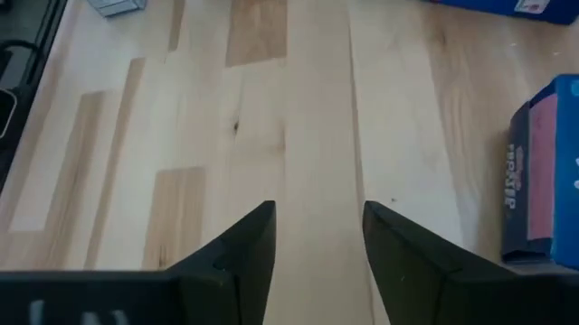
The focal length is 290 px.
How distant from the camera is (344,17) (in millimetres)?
196

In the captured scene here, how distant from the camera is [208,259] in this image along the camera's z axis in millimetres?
63

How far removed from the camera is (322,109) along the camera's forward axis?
0.177 metres

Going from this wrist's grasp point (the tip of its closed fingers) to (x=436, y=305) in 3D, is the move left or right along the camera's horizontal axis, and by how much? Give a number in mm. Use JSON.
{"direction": "right", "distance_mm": 20}

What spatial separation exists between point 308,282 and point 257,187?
0.194ft

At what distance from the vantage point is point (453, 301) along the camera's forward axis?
0.056 meters

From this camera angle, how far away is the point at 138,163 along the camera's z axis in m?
0.199

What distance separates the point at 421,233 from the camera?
0.254 ft

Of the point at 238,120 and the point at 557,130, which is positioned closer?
the point at 557,130

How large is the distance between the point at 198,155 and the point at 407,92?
0.133 metres

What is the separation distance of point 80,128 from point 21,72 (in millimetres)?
107

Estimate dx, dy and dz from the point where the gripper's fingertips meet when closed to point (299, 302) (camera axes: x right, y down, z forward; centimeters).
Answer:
(-0.8, 5.1, 3.5)

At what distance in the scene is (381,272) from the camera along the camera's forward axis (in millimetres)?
89

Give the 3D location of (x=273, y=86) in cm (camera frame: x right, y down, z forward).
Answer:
(-1.3, -5.0, 19.2)

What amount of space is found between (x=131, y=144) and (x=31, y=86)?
0.470ft

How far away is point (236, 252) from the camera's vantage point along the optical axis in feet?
0.216

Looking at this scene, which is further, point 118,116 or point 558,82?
point 118,116

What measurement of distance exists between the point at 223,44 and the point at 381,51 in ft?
0.375

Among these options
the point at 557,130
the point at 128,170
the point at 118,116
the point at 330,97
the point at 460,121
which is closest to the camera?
the point at 557,130

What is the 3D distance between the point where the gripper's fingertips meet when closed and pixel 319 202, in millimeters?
49

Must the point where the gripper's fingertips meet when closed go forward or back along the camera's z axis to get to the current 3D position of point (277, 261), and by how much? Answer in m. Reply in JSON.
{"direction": "forward", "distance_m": 0.044}

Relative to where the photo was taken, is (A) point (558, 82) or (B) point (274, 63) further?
(B) point (274, 63)

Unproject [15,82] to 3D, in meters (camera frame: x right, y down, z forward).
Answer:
(-0.250, -0.072, 0.260)

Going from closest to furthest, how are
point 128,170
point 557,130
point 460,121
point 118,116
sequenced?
point 557,130
point 460,121
point 128,170
point 118,116

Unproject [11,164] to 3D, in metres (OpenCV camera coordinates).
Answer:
(-0.227, 0.002, 0.232)

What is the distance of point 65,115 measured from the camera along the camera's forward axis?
0.235m

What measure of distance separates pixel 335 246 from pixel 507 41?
14.9 cm
